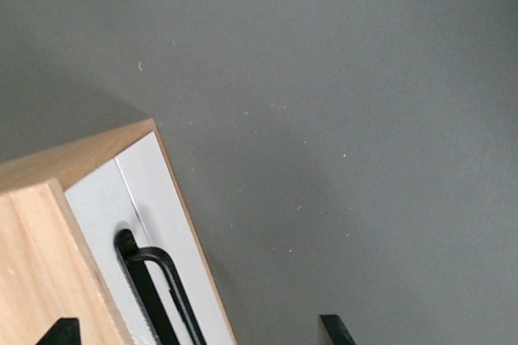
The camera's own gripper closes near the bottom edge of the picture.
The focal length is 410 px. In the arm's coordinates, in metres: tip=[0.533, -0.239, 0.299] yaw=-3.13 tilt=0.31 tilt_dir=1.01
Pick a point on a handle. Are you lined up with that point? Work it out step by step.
Handle: pixel (162, 323)
Spot straight below the gripper: (263, 152)
Error right in the image ≈ -0.073 m
Error up in the image ≈ -0.114 m
Image right, in the arm's axes = (cos(yaw), sin(yaw)) = (cos(-3.13), sin(-3.13)) = (-1.000, -0.012)
Image up, in the arm's axes = (-sin(yaw), cos(yaw)) = (0.012, -1.000)
Move = error right × image right + error up × image up = -0.073 × (-1.000, -0.012) + (-0.114) × (0.012, -1.000) = (0.072, 0.115) m
Target = tip + move = (0.533, -0.239) + (0.072, 0.115) = (0.605, -0.124) m
Distance to move = √(0.072² + 0.115²) = 0.136 m
Lined up (within 0.02 m)? 0.136 ≥ 0.02, so no
